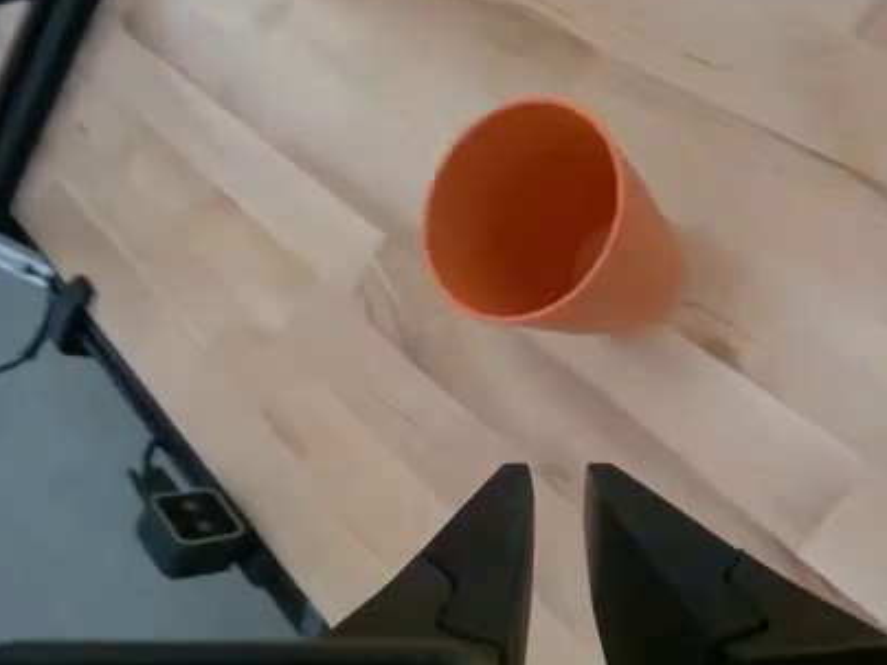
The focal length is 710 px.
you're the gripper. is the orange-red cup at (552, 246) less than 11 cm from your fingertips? No
